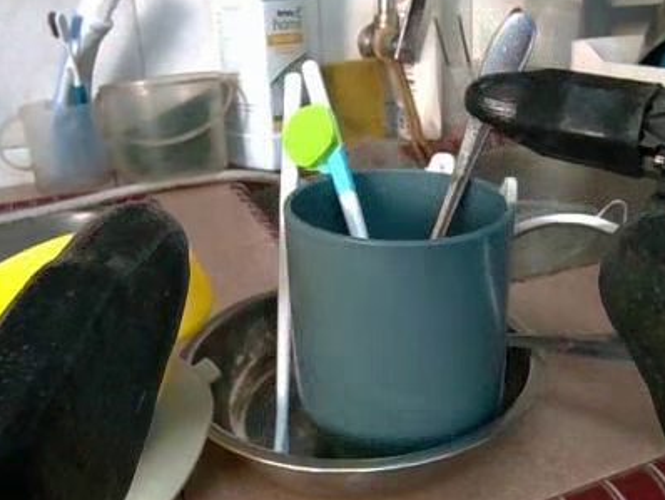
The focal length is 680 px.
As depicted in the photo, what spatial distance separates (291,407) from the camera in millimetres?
260

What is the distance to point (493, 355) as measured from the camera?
0.778 ft

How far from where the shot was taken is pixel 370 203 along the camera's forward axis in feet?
0.909

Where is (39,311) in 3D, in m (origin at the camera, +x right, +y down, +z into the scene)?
(-0.029, 0.006, 0.068)

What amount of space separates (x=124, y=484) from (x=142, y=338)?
17 millimetres

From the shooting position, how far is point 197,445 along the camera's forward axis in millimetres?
229

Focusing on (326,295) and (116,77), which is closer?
(326,295)

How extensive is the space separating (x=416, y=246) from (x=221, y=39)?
0.484 m

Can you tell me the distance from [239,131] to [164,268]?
1.858 ft

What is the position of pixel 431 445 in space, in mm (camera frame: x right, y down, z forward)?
(34, 66, 232)

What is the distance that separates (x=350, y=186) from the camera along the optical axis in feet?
0.873

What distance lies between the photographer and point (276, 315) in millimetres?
320

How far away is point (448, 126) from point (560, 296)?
0.409 meters

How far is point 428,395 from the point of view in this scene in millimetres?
228

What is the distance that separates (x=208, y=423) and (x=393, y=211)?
10.9 centimetres

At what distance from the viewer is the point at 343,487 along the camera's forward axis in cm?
23.1

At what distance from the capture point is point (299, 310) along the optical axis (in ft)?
0.772

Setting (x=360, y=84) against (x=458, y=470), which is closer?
(x=458, y=470)

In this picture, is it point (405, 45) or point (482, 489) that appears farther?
point (405, 45)

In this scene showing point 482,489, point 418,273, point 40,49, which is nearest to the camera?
point 418,273

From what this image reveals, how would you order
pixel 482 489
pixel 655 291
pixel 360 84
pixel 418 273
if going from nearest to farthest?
pixel 655 291, pixel 418 273, pixel 482 489, pixel 360 84

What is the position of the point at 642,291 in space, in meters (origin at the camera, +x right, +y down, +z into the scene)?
(0.043, 0.006, 0.092)

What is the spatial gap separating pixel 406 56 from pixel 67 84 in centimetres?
33.1
